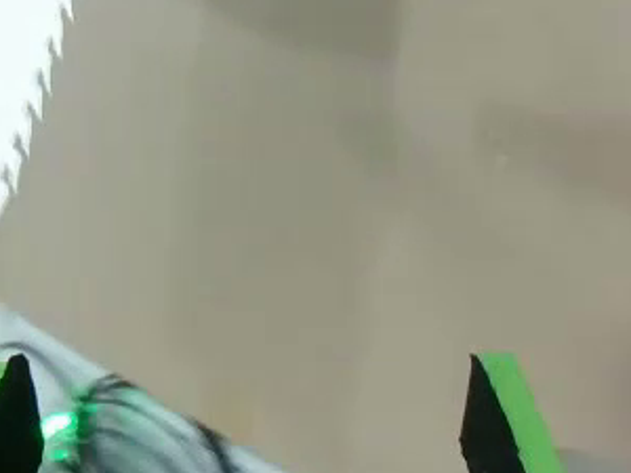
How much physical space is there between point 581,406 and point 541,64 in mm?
161

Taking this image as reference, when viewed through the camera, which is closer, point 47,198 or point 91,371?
point 47,198

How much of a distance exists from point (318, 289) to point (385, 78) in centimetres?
12.3

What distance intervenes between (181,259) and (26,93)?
0.911 ft

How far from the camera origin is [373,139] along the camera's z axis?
370 millimetres

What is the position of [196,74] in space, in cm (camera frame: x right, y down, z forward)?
(-6.7, -9.1, 42.2)

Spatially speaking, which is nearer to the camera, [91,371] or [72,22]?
[72,22]

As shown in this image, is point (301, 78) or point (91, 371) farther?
point (91, 371)

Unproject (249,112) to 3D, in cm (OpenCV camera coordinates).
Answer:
(-3.6, -6.7, 40.9)

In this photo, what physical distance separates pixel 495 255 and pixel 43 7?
233 mm

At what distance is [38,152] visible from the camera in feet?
1.730

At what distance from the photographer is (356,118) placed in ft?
1.222

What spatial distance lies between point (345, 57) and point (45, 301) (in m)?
0.341

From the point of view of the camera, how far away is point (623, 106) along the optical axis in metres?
0.298

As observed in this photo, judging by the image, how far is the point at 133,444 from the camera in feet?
2.660

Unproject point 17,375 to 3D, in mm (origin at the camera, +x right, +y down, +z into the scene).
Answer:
(-53, 26, 130)

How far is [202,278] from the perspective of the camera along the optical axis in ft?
1.524

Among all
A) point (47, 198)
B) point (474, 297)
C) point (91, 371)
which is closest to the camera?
point (474, 297)

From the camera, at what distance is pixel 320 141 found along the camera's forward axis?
388mm

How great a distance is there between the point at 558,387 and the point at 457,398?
56 millimetres

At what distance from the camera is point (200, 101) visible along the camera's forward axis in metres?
0.425

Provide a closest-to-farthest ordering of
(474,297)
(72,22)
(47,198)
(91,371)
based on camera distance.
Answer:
(474,297)
(72,22)
(47,198)
(91,371)

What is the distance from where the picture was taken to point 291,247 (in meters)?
0.418
